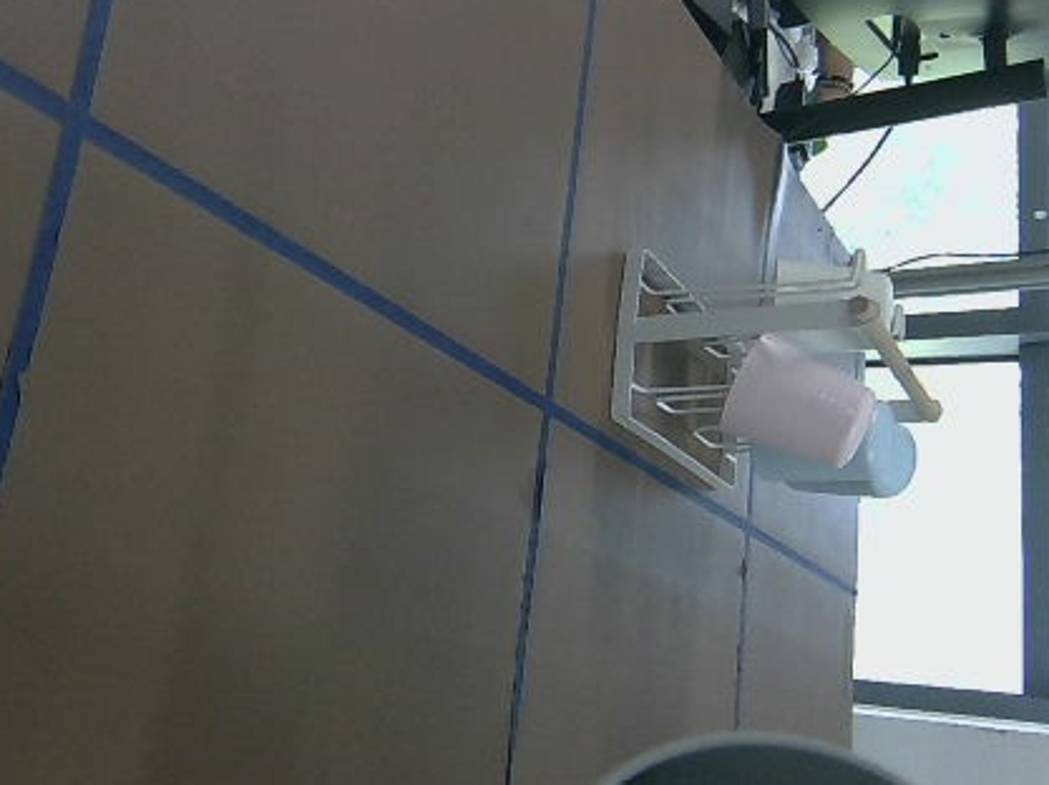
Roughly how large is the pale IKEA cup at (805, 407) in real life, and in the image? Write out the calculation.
Real size: about 9.1 cm
Opposite edges: (734, 377), (864, 432)
Size in the image = sqrt((864 - 734)^2 + (432 - 377)^2) = 141 px
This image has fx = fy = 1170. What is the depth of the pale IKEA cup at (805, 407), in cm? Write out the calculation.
Distance = focal length * real size / size in the image = 1170 * 9.1 / 141 = 75.5 cm
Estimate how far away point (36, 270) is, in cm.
42.5
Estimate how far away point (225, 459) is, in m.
0.50
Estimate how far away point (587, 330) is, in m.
0.81
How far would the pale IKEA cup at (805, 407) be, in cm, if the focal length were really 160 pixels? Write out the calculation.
Distance = focal length * real size / size in the image = 160 * 9.1 / 141 = 10.3 cm
